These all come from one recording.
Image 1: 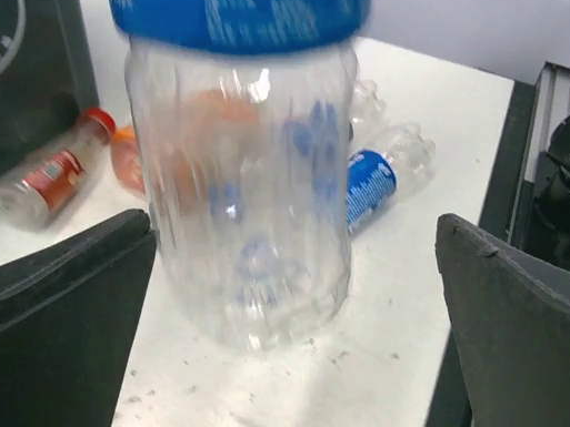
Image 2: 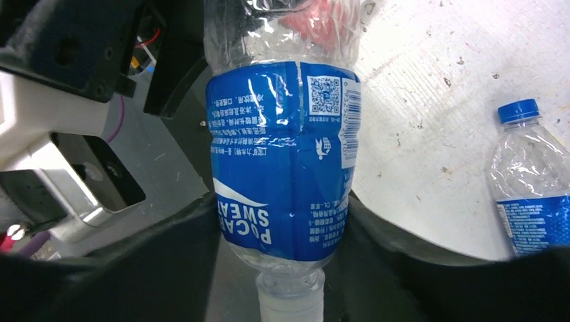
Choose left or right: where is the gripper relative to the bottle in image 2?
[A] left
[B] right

A

